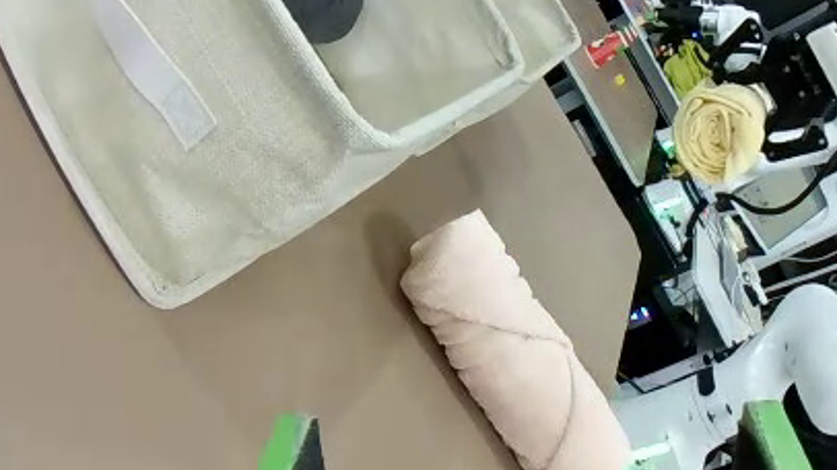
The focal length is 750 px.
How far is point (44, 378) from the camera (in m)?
0.238
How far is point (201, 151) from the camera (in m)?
0.276
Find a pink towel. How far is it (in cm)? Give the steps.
Pixel: (504, 353)
Endpoints: (469, 392), (561, 330)
Size in pixels = √((561 - 469)² + (392 - 330)²) = 111 px
Real size ≈ 7.5 cm
Distance = focal length × real size / size in pixels = 750 × 7.5 / 111 = 50.7 cm
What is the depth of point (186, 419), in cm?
29.2
